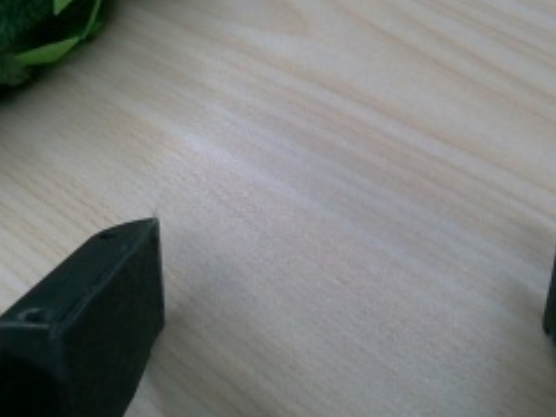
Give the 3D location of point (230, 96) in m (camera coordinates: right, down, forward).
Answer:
(-0.012, -0.030, 0.134)

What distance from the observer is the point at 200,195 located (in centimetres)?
12.0

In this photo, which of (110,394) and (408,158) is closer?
(110,394)

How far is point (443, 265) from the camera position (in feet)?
0.356

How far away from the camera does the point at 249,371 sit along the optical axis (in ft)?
0.327

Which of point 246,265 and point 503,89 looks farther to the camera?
point 503,89

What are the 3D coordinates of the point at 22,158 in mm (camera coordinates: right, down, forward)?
(-63, -12, 127)

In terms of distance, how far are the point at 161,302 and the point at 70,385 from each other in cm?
3.9

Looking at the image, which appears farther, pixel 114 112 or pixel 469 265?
pixel 114 112

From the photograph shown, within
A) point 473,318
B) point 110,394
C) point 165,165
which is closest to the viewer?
point 110,394

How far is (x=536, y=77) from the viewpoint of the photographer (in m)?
0.133

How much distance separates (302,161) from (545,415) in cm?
7.5

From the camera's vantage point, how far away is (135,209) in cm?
11.9

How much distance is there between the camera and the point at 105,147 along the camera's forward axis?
12.8cm

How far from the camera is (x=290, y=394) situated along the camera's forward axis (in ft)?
0.319

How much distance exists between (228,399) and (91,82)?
92mm

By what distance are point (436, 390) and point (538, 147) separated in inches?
2.63

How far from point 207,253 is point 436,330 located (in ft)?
0.169

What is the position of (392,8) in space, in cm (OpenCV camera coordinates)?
(3.4, -6.0, 14.9)

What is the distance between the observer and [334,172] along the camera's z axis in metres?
0.121

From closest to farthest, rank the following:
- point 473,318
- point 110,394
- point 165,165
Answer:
point 110,394, point 473,318, point 165,165

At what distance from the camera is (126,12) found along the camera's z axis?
152 millimetres

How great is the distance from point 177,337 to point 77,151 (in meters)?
0.055
